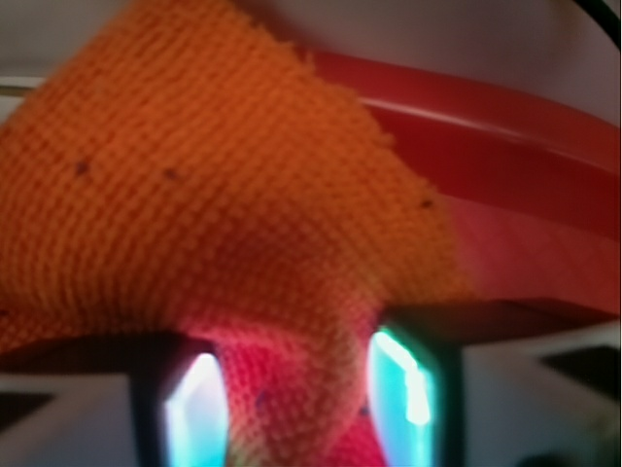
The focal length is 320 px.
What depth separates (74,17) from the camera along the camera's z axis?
78mm

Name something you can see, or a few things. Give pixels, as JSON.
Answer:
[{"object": "cloth", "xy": [194, 195]}]
